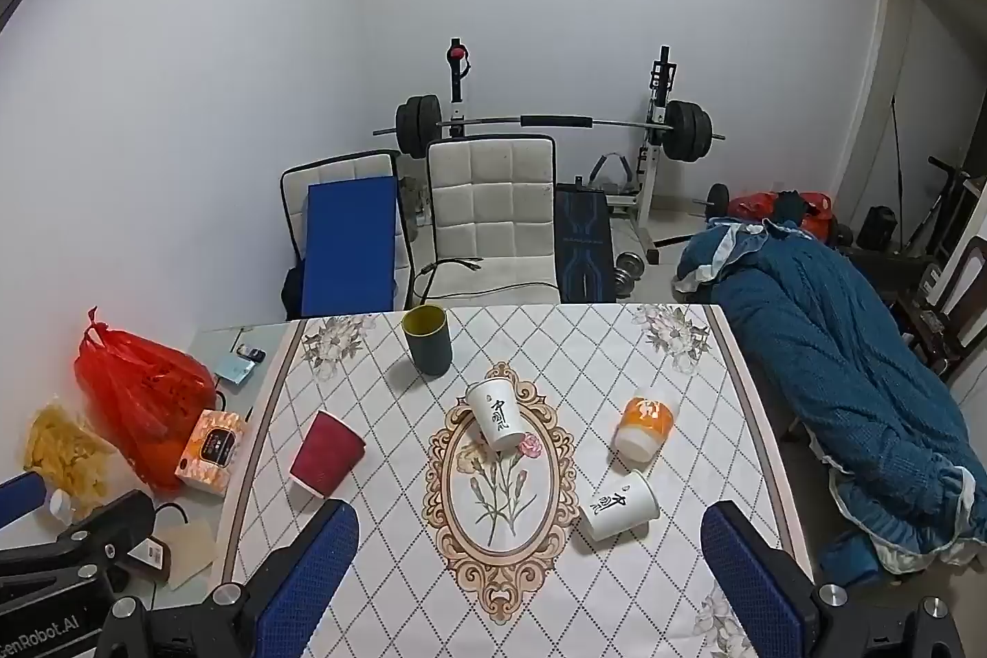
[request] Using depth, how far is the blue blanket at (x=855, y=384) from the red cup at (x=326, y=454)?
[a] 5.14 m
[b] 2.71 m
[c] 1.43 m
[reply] [c] 1.43 m
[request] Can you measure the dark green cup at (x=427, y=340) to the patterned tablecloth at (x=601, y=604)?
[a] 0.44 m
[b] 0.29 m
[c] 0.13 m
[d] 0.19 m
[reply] [a] 0.44 m
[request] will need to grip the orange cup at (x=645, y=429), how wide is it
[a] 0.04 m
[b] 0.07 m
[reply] [b] 0.07 m
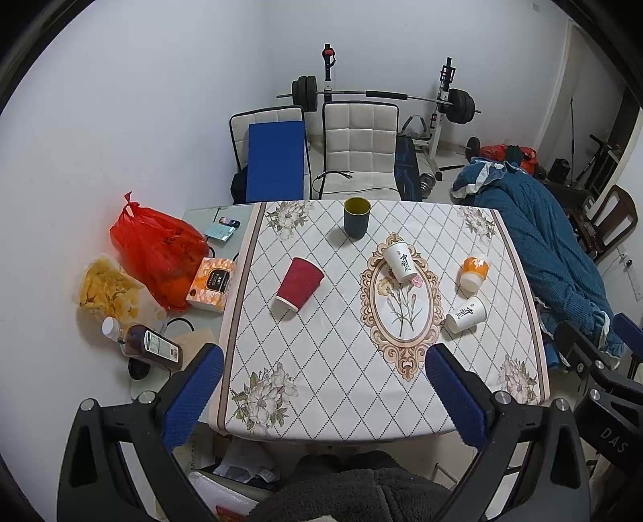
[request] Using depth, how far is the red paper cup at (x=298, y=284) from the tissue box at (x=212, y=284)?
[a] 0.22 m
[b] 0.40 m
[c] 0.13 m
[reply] [a] 0.22 m
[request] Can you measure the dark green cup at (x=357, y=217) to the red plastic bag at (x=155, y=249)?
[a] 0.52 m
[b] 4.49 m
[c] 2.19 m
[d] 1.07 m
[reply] [a] 0.52 m
